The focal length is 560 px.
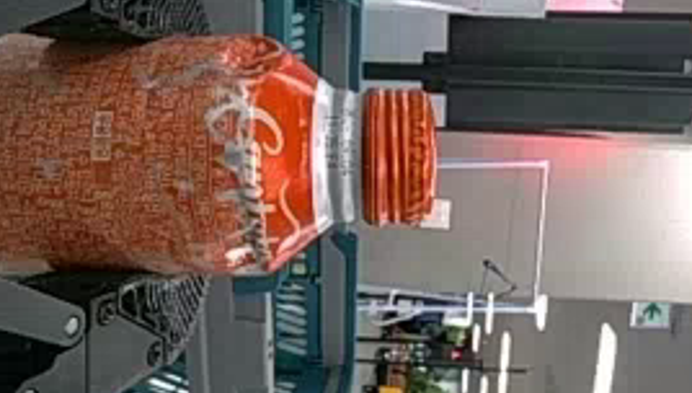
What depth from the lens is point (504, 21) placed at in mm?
1489

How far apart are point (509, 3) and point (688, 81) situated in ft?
1.707

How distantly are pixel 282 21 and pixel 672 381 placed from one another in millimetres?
3635

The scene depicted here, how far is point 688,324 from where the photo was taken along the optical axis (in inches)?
117.59

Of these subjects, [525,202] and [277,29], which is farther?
[525,202]

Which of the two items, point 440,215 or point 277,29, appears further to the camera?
point 440,215

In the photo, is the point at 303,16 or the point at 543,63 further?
the point at 543,63

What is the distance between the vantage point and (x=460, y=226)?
7.610 feet

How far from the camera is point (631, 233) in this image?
2.215m

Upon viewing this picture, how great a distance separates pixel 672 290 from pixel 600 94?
1248 millimetres

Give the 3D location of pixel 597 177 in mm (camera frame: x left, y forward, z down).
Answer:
(-1028, 2179, -77)

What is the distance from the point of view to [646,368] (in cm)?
346.7

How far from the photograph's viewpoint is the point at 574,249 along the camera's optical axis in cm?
227.4

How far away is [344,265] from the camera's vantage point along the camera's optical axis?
0.631 meters

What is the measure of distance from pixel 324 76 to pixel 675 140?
6.957ft

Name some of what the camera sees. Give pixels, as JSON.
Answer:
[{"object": "orange bottle", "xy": [107, 159]}]

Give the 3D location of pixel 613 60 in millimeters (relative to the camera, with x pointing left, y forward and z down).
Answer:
(-715, 1402, -362)

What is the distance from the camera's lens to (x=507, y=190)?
2243 millimetres
